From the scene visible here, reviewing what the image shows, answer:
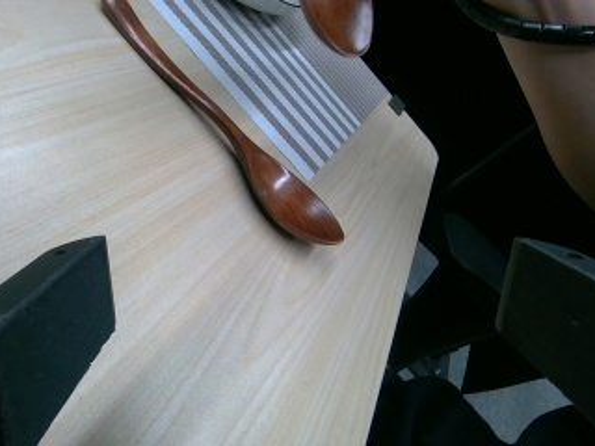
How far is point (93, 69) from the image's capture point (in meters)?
0.183

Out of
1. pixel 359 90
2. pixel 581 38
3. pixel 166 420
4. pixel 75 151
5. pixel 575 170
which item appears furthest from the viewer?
pixel 359 90

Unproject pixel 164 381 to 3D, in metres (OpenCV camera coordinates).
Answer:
(-0.045, 0.053, 0.132)

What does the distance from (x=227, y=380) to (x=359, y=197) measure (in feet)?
0.615

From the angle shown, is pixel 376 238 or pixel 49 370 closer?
pixel 49 370

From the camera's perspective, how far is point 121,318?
0.437 ft

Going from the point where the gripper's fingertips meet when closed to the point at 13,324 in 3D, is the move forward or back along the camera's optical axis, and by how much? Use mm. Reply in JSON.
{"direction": "back", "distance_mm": 62}

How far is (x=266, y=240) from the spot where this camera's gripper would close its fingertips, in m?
0.093

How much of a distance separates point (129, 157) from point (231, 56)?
0.144 metres

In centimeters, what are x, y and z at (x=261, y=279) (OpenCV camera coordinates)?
(-1.7, 2.7, 18.8)

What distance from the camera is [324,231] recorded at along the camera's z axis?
0.720 ft

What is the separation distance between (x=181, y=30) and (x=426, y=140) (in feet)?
1.155

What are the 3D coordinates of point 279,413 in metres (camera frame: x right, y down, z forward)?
(-0.007, 0.075, 0.158)

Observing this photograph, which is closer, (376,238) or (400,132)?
(376,238)

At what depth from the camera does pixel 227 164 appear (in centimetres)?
21.6

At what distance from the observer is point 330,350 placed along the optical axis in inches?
7.72

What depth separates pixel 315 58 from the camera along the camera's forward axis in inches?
15.55

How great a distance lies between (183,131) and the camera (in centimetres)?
20.5

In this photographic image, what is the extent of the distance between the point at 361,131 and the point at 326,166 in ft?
0.337

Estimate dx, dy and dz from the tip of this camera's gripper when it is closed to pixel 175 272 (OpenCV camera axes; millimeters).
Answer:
(-50, 12, 44)

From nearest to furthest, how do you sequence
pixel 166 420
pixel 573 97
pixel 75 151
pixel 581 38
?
pixel 166 420 < pixel 75 151 < pixel 581 38 < pixel 573 97

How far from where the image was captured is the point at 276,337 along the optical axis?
17.7 cm

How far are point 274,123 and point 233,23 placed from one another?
10.3 centimetres

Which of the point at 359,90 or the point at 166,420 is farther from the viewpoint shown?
the point at 359,90

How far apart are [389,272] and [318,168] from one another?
86mm

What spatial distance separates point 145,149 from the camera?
0.593 feet

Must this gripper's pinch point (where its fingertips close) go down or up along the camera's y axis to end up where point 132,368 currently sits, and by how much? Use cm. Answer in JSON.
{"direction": "down", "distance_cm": 4.0}
